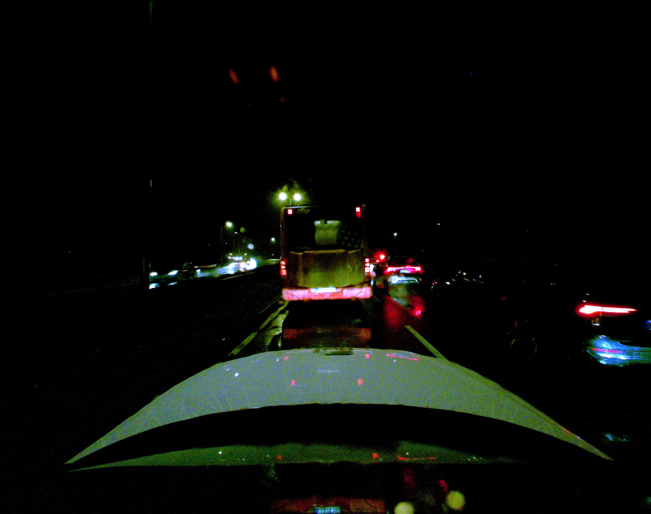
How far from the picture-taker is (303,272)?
21.8 ft

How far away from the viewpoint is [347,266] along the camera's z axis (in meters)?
6.68

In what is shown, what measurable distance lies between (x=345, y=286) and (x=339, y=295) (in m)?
0.27

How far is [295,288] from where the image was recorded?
6656 mm

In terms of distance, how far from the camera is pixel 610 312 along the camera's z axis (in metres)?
2.74

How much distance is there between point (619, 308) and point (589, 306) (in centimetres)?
27

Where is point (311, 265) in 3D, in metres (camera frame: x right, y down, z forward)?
(-0.50, 0.28, 6.64)

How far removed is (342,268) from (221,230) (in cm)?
5423

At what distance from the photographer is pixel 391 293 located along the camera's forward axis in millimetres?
9946

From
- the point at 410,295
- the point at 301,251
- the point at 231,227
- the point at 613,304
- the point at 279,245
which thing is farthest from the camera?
the point at 231,227

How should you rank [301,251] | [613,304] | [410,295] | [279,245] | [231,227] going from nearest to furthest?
[613,304], [279,245], [301,251], [410,295], [231,227]

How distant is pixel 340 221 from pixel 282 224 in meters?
1.58

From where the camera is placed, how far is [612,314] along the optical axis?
9.07ft

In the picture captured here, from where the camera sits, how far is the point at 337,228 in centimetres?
666

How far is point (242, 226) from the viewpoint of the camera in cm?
6598

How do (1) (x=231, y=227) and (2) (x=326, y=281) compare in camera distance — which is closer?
(2) (x=326, y=281)

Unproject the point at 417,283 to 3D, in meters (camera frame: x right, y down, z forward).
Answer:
(4.01, 1.25, 11.14)

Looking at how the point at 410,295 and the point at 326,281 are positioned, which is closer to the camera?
the point at 326,281

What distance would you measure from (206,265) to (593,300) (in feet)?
140

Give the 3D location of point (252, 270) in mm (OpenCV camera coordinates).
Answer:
(-4192, 805, 13232)

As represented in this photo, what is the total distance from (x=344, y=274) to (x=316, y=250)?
1020 millimetres

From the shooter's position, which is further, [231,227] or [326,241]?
[231,227]

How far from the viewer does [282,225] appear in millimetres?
6671
